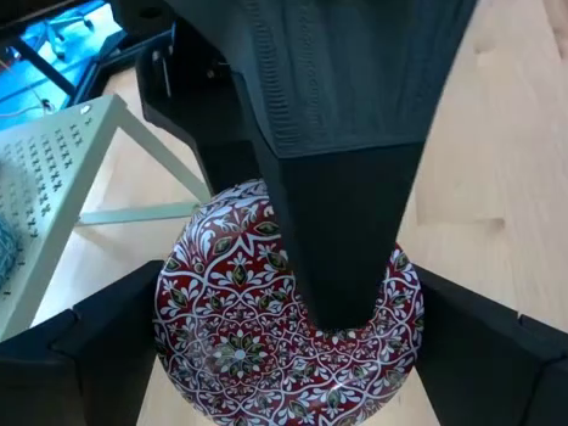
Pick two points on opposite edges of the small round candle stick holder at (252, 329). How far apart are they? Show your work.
True size ≈ 6.2 cm
Edge pixels: (163, 266), (403, 381)
Size in the image = √((403 - 163)² + (381 - 266)²) = 266 px
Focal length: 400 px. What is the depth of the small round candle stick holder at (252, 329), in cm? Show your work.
Distance from the camera = focal length · true size / size in the image = 400 · 6.2 / 266 = 9.3 cm
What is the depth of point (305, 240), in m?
0.07
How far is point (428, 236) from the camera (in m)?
0.25
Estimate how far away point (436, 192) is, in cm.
26.0
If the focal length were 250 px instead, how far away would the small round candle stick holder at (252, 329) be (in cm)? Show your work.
Distance from the camera = focal length · true size / size in the image = 250 · 6.2 / 266 = 5.8 cm
